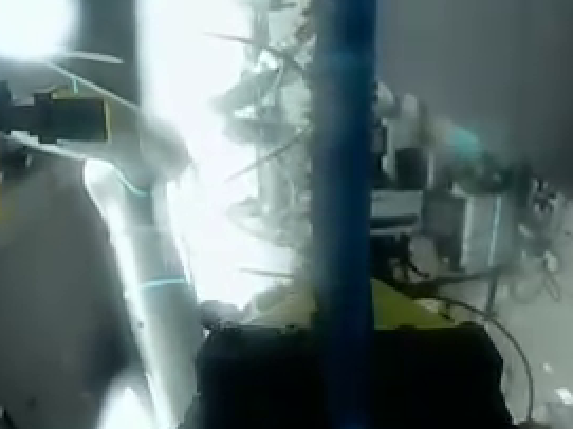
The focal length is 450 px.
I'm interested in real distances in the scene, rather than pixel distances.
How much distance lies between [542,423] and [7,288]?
3592 mm

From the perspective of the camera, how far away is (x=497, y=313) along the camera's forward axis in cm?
232.0

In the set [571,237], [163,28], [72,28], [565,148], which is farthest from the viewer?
[163,28]

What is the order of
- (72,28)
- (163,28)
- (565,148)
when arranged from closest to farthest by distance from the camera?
(565,148)
(72,28)
(163,28)

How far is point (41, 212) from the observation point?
317.3 cm

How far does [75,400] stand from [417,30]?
4312 mm

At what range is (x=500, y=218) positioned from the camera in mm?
1933

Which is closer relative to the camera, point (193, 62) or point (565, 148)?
point (565, 148)

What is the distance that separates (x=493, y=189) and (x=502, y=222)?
176mm

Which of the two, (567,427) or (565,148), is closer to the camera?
(565,148)

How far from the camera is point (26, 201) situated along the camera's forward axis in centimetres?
292.2

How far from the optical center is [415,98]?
115.1 cm

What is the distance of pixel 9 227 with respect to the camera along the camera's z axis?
2716 mm

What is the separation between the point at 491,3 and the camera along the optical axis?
2.062 ft

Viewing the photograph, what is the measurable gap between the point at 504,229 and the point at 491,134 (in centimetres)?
143.4

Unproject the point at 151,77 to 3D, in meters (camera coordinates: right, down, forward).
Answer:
(-1.555, -1.466, 4.692)

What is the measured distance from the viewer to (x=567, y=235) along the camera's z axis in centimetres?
158.2

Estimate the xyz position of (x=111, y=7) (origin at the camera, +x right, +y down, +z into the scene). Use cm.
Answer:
(-206.3, -219.2, 437.1)

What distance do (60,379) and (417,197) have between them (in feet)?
11.466

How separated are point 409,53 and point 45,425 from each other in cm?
397.9

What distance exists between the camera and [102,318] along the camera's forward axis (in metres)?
4.533

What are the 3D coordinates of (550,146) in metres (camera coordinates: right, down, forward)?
(0.361, -0.081, 0.531)

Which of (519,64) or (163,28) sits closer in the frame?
(519,64)
